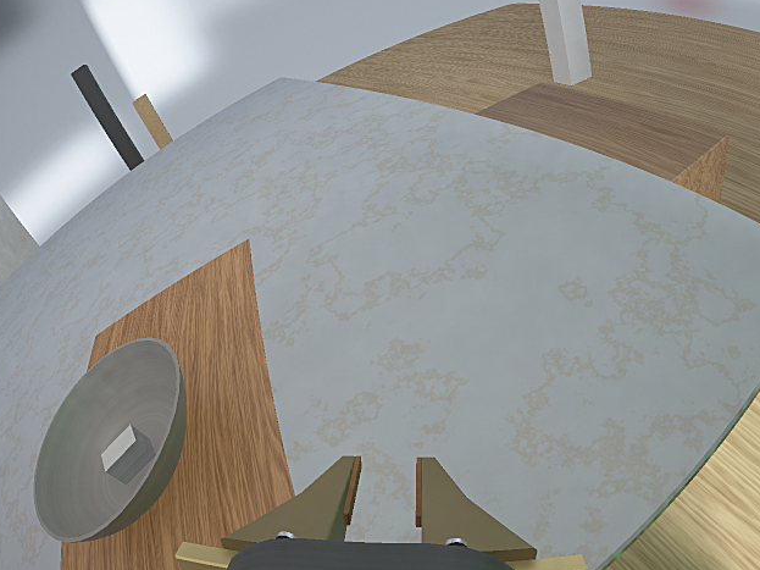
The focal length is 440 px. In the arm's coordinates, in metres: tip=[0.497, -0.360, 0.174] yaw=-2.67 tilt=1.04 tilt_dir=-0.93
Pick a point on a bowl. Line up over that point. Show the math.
Bowl: pixel (93, 425)
Going straight down, the gripper lands at: (448, 527)
Offset right in the picture ~ -0.296 m
Offset up in the picture ~ 0.075 m
Picture right, in the arm's axes = (cos(yaw), sin(yaw)) = (cos(-2.67), sin(-2.67)) = (-0.891, -0.454)
Picture up, in the arm's axes = (-sin(yaw), cos(yaw)) = (0.454, -0.891)
Move = offset right * picture right + offset up * picture up = -0.296 * (-0.891, -0.454) + 0.075 * (0.454, -0.891) = (0.298, 0.068) m
Target = tip + move = (0.497, -0.360) + (0.298, 0.068) = (0.795, -0.292) m
Distance to move = sqrt(0.298**2 + 0.068**2) = 0.306 m
Lined up to begin with (within 0.02 m)? 0.306 >= 0.02, so no
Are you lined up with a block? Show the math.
Block: pixel (127, 454)
Going straight down, the gripper lands at: (448, 527)
Offset right in the picture ~ -0.225 m
Offset up in the picture ~ 0.044 m
Picture right, in the arm's axes = (cos(yaw), sin(yaw)) = (cos(-2.67), sin(-2.67)) = (-0.891, -0.454)
Picture up, in the arm's axes = (-sin(yaw), cos(yaw)) = (0.454, -0.891)
Move = offset right * picture right + offset up * picture up = -0.225 * (-0.891, -0.454) + 0.044 * (0.454, -0.891) = (0.220, 0.063) m
Target = tip + move = (0.497, -0.360) + (0.220, 0.063) = (0.717, -0.297) m
Distance to move = sqrt(0.220**2 + 0.063**2) = 0.229 m
Lined up (within 0.02 m)? 0.229 >= 0.02, so no
